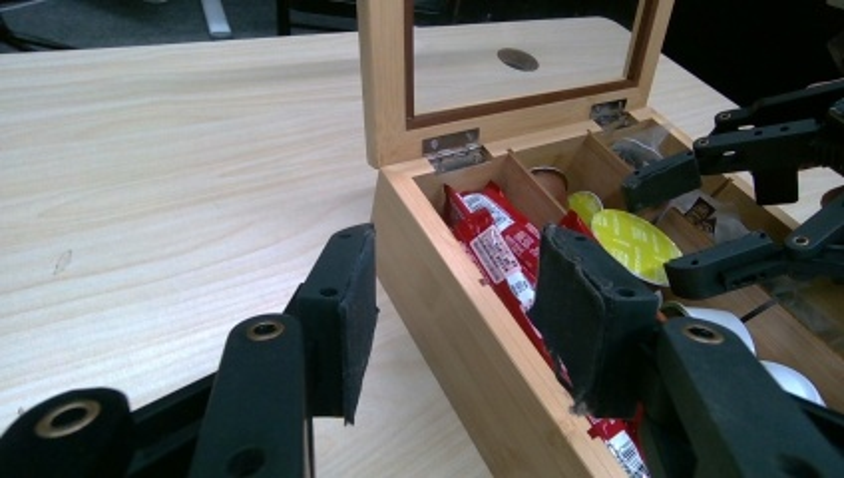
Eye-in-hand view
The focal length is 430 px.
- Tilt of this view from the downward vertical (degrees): 41
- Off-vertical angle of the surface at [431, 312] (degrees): 1
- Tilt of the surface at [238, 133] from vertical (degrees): 90
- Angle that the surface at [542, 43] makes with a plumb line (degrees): 34
